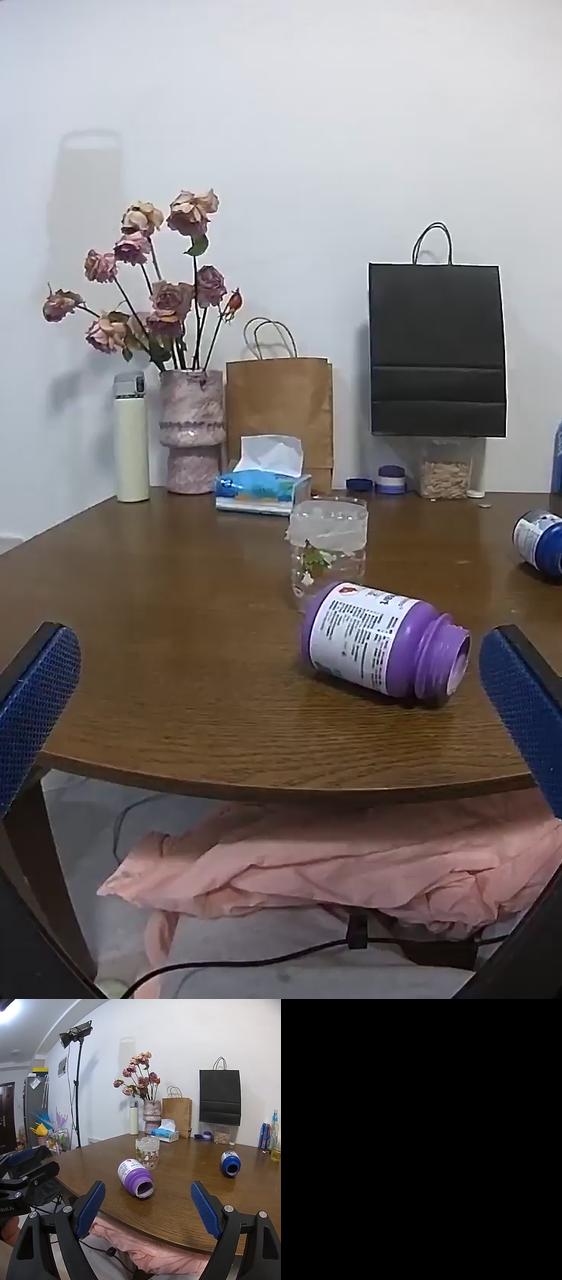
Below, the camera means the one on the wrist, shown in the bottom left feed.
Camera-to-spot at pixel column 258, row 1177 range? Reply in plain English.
28.8 centimetres.

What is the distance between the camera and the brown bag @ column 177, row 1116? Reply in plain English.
About 84.8 centimetres from the camera.

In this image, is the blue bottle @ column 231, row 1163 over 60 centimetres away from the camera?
no

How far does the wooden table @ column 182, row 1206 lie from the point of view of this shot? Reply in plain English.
Approximately 22.9 centimetres.

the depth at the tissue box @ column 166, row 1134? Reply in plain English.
71.0 centimetres, roughly.

